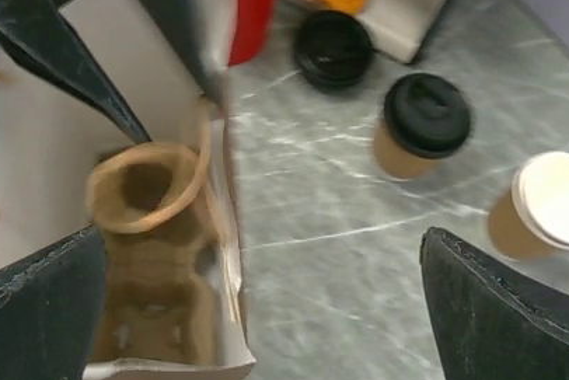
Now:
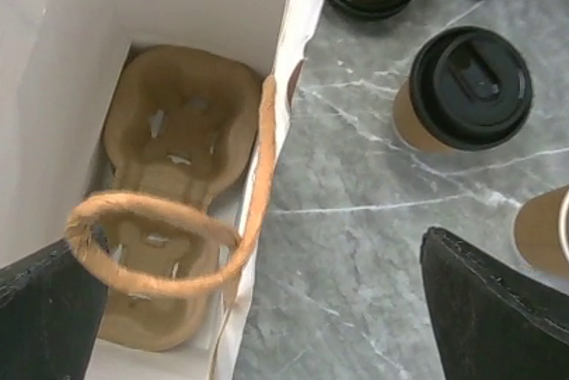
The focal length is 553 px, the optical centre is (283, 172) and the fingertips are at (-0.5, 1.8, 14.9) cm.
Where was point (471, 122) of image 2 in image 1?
[434, 134]
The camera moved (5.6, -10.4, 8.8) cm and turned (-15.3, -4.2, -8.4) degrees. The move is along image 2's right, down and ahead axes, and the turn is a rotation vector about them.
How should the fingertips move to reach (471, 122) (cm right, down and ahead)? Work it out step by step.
In image 1: (434, 134)
Lens distortion: small
With the camera's turn undone = (434, 134) rotated by (15.3, 4.2, 8.4) degrees = (503, 5)
Disparity in y = 5 − 122 = -117 px
Pixels from centre = 5 − 172 = -167 px
Depth = (focal length × move down − pixels from centre × move ahead) ÷ disparity = (553 × (-10.4) − (-167) × 8.8) ÷ (-117) = (-5751.2 − (-1469.6)) ÷ (-117) = -4281.6 ÷ (-117) = 36.6 cm
Right of the camera = (x − centre x) × depth ÷ focal length = (471 − 283) × 36.6 ÷ 553 = 12.4 cm
Down from the camera = (y − centre y) × depth ÷ focal length = (122 − 172) × 36.6 ÷ 553 = -3.3 cm
Offset = (right, down, depth) − fingertips = (12.4, -3.3, 36.6) − (-0.5, 1.8, 14.9) = (12.9, -5.1, 21.7) cm
Is that point where the fingertips would close? no
